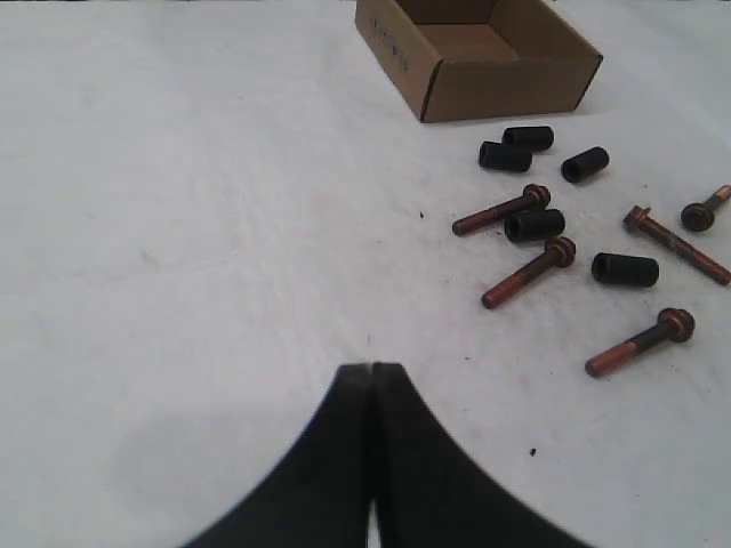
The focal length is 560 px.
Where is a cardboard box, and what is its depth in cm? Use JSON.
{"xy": [511, 73], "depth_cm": 41.3}
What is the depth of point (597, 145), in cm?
43.9
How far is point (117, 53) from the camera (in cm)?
41.1
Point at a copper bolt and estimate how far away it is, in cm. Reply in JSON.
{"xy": [676, 324], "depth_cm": 30.9}
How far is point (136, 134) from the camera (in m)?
0.354
